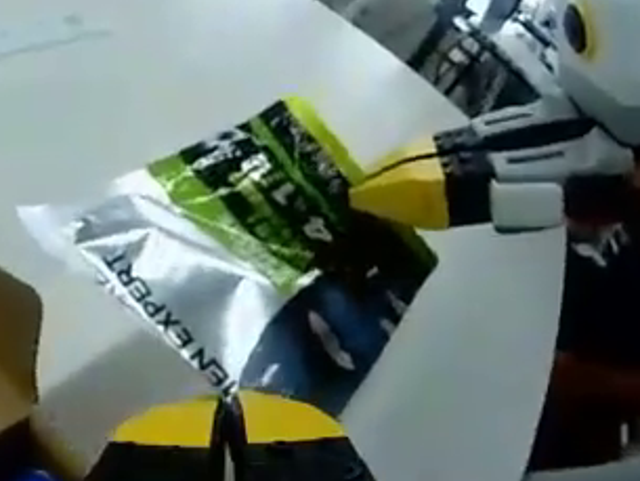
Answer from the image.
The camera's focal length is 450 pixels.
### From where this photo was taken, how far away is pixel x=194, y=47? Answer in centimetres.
43.1

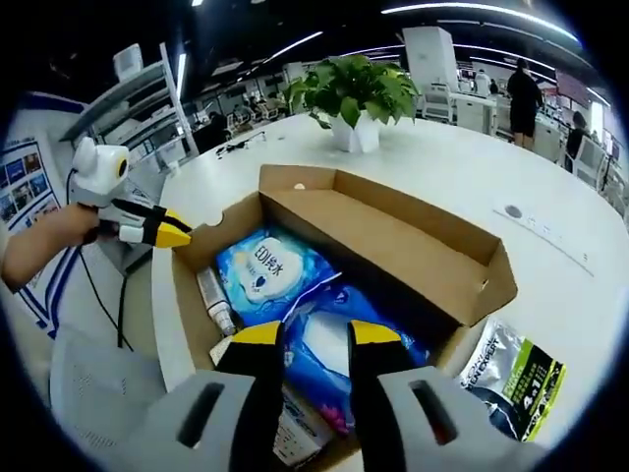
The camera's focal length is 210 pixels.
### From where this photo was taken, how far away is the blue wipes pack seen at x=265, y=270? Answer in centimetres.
22.9

